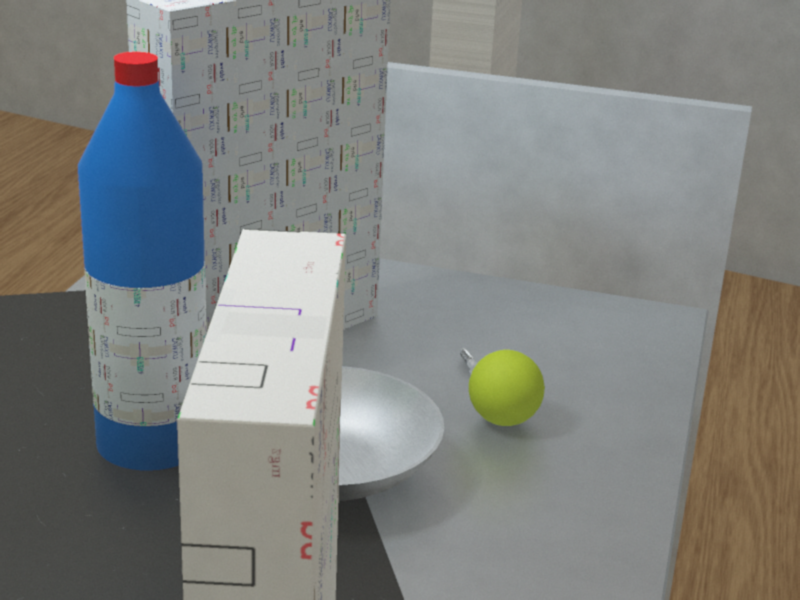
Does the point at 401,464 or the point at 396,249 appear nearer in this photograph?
the point at 401,464

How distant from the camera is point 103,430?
3.333 ft

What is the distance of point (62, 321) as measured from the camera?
122.9 cm

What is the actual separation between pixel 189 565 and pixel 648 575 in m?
0.46

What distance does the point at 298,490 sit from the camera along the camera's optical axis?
54.2 centimetres

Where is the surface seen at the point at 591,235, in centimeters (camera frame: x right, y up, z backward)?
(21.0, 7.1, -145.3)

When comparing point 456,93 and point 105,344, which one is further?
point 456,93

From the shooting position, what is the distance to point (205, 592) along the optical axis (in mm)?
567

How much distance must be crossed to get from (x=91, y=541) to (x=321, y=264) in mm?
372

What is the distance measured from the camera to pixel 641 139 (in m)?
1.39

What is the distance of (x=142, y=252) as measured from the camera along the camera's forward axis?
3.070ft

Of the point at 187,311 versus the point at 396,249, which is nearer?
the point at 187,311

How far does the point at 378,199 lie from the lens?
120.9 cm

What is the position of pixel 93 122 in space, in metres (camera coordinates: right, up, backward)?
(-0.944, 0.547, -4.085)

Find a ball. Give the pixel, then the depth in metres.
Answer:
(506, 387), 1.061 metres

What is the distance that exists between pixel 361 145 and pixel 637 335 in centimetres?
32.2

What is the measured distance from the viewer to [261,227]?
1.12 m

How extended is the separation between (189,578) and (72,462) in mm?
486
